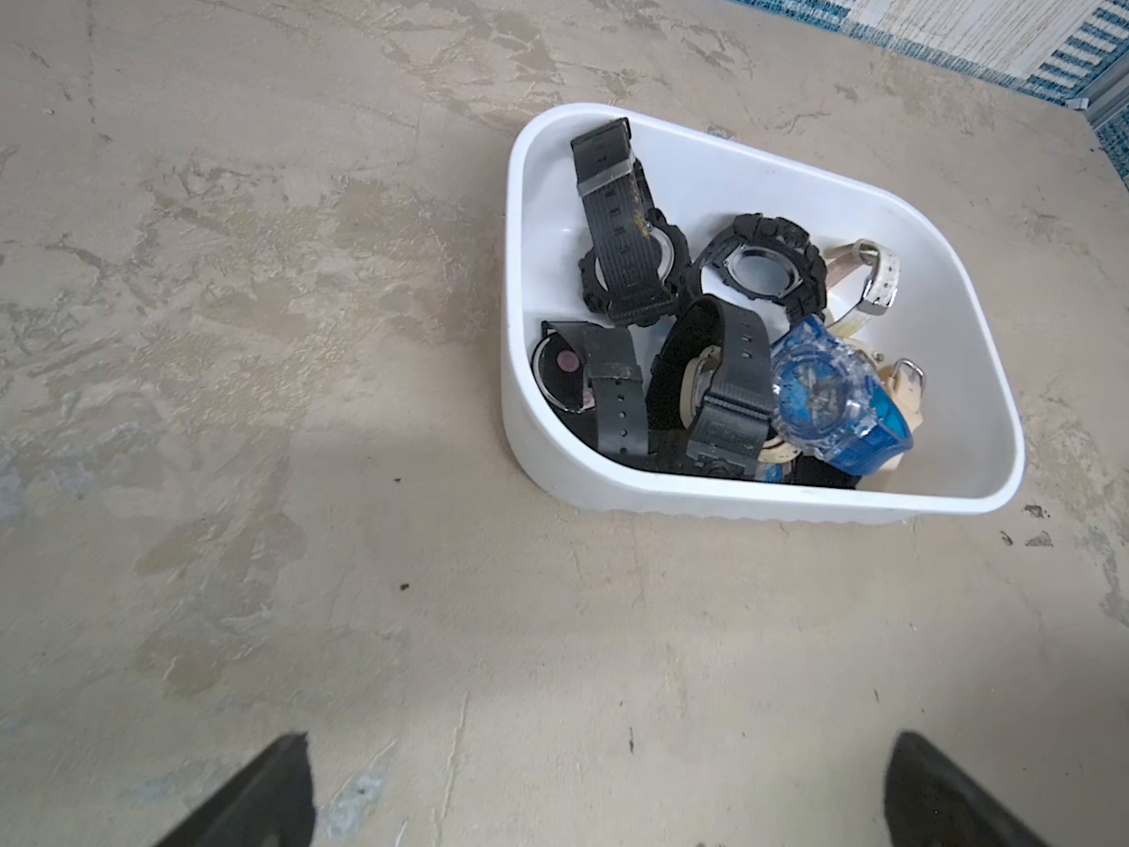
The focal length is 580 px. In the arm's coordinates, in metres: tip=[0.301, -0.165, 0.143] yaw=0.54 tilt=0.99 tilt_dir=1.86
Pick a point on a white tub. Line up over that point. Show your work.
White tub: at (953, 344)
Going straight down, the gripper lands at: (471, 753)
Offset right in the picture ≈ 0.230 m
Offset up in the picture ≈ 0.181 m
Picture right, in the arm's axes = (cos(yaw), sin(yaw)) = (cos(0.54), sin(0.54)) = (0.858, 0.514)
Picture up, in the arm's axes = (-sin(yaw), cos(yaw)) = (-0.514, 0.858)
Move = offset right * picture right + offset up * picture up = 0.230 * (0.858, 0.514) + 0.181 * (-0.514, 0.858) = (0.104, 0.274) m
New position = tip + move = (0.301, -0.165) + (0.104, 0.274) = (0.405, 0.109) m
Distance to move = sqrt(0.104^2 + 0.274^2) = 0.293 m
Lined up to begin with (within 0.02 m)? 0.293 >= 0.02, so no
